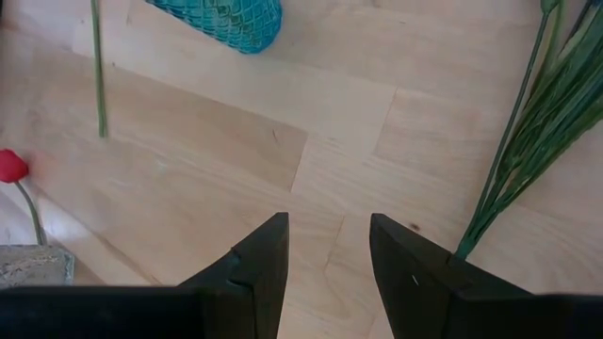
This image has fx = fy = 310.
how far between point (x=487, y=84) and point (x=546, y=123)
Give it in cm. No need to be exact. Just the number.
4
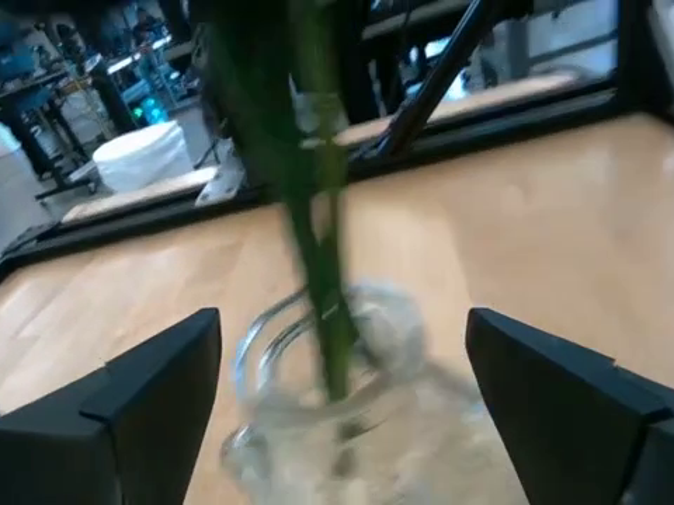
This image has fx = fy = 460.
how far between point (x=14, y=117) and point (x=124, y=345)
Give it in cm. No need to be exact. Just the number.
343
